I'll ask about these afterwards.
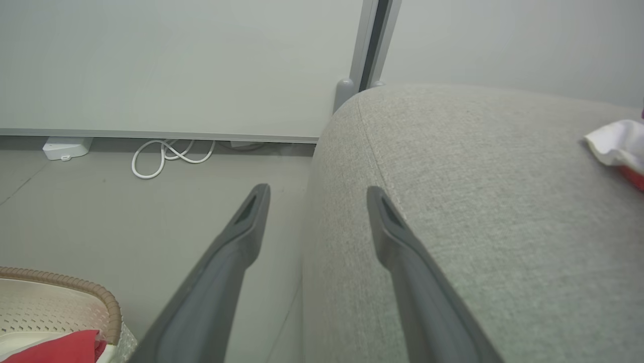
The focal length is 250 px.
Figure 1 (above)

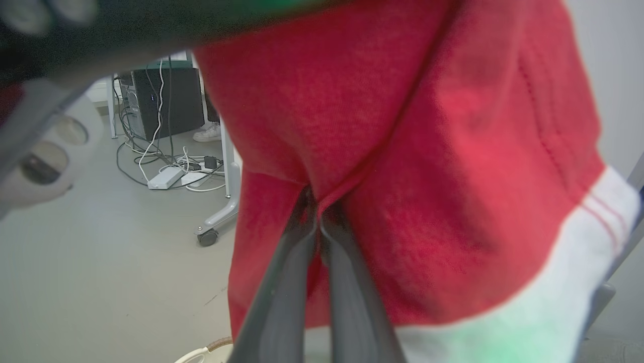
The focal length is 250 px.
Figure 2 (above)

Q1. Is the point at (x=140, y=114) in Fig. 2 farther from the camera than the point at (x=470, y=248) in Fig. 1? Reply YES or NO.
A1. YES

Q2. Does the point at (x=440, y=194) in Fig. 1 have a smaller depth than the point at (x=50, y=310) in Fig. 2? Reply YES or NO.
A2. YES

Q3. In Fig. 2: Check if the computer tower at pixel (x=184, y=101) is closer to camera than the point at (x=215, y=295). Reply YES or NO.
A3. NO

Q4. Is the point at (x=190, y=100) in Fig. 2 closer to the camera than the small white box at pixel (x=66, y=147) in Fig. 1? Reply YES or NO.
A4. NO

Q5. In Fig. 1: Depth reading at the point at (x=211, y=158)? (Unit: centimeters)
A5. 67.2 centimetres

